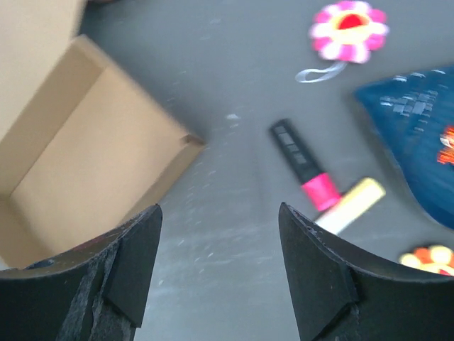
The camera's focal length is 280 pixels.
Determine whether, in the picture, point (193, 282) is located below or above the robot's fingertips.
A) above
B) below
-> B)
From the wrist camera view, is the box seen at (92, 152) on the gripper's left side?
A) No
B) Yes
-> B)
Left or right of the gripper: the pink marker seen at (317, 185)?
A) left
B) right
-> B)
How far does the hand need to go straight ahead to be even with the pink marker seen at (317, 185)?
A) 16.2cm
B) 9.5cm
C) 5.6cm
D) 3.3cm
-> B)
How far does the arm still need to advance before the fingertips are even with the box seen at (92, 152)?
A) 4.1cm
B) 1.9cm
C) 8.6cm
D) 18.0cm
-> D)
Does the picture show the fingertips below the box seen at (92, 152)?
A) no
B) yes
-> B)
